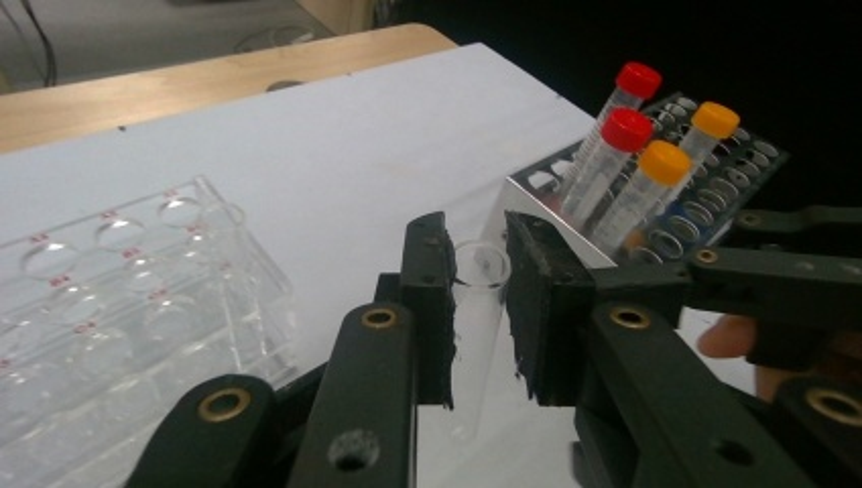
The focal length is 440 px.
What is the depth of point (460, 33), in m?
1.212
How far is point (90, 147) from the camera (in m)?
0.299
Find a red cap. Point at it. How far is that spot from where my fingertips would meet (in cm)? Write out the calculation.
Where the fingertips would meet: pixel (469, 252), depth ≈ 11.2 cm
Red cap: pixel (627, 129), depth ≈ 19.8 cm
Ahead = object depth - fingertip depth = 19.8 - 11.2 = 8.6 cm
Right of the fingertips ≈ 7.9 cm
Down from the fingertips ≈ -5.4 cm
Distance = √(ahead² + right² + down²) = √(8.6² + 7.9² + (-5.4)²) = 12.9 cm
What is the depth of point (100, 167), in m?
0.290
